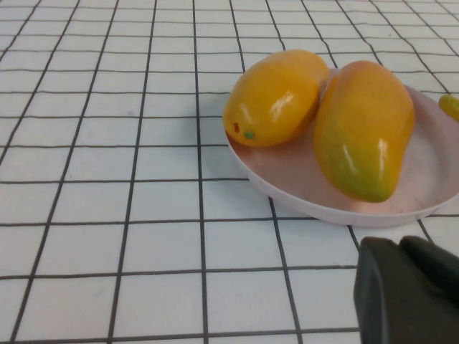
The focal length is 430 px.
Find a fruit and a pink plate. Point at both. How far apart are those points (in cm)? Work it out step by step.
Fruit: pixel (271, 105), depth ≈ 29.7 cm
Pink plate: pixel (284, 172), depth ≈ 31.9 cm
Gap across the image ≈ 4.7 cm
Depth gap = 31.9 − 29.7 = 2.2 cm
Total distance = √(gap across the image² + depth gap²) = √(4.7² + 2.2²) = 5.2 cm
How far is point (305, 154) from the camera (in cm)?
33.4
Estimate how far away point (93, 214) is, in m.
0.286
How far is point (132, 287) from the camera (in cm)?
24.6
